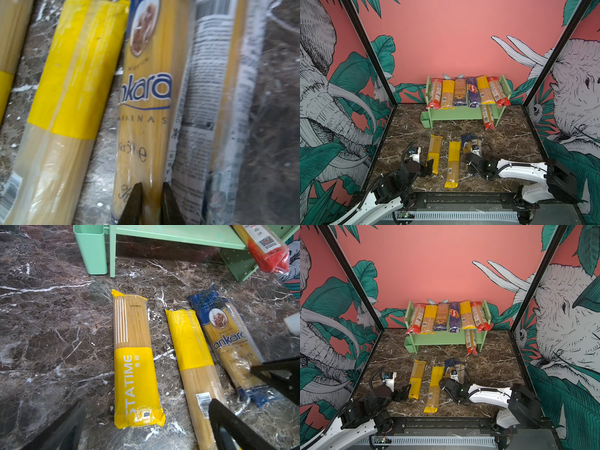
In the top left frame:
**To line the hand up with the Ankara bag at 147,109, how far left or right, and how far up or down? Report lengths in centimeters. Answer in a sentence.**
Shift 0.1 centimetres left and 5.3 centimetres up.

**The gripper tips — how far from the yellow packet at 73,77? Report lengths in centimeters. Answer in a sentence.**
The gap is 12.1 centimetres.

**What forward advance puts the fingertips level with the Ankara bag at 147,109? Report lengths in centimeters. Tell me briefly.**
Still 1.8 centimetres.

